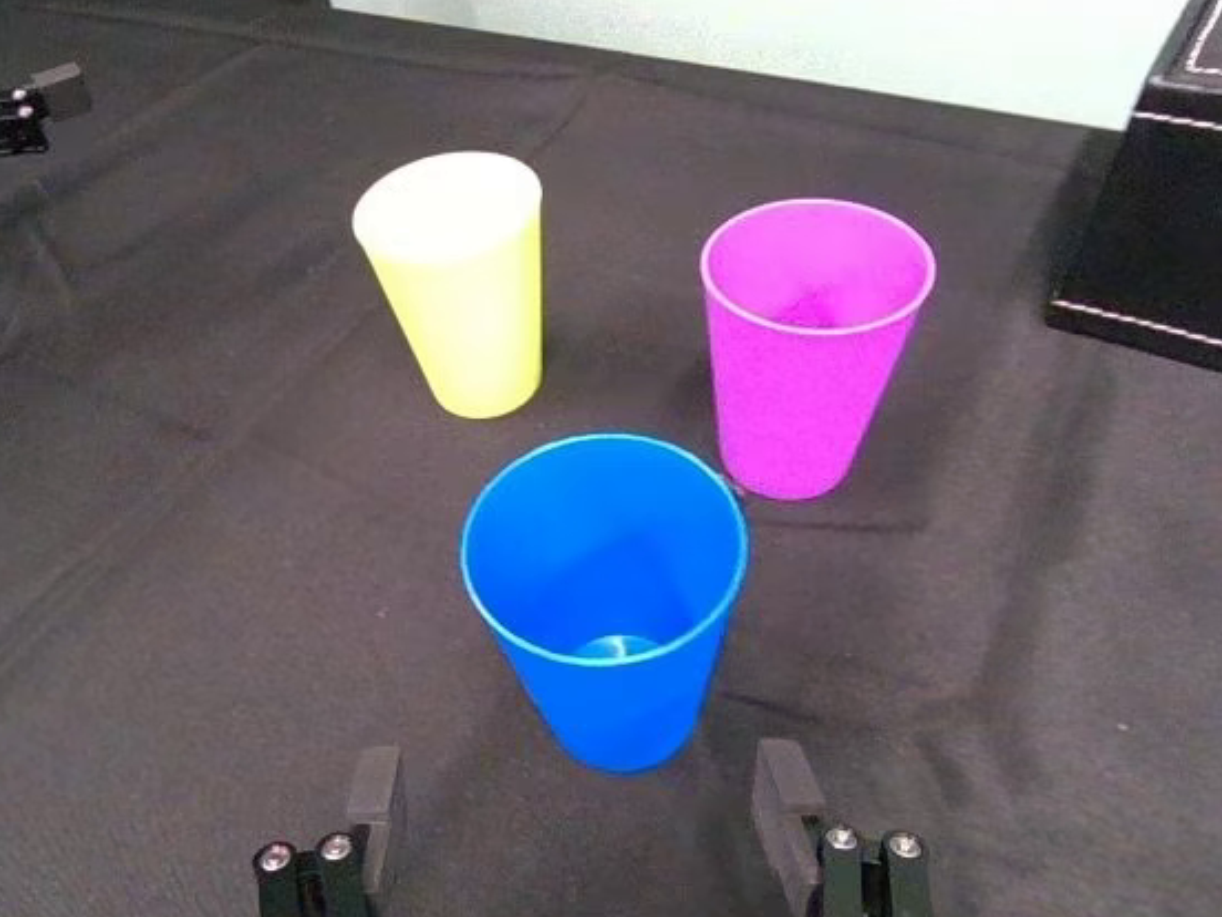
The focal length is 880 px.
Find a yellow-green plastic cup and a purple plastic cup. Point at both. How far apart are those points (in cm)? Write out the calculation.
Yellow-green plastic cup: pixel (450, 227), depth ≈ 32.7 cm
Purple plastic cup: pixel (817, 286), depth ≈ 28.4 cm
Difference across the image ≈ 12.8 cm
Depth difference = 32.7 - 28.4 = 4.3 cm
Straight-line distance = √(difference across the image² + depth difference²) = √(12.8² + 4.3²) = 13.5 cm
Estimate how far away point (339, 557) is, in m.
0.307
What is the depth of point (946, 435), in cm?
30.5
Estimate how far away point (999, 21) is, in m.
0.626
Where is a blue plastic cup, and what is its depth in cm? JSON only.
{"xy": [607, 548], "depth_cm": 23.9}
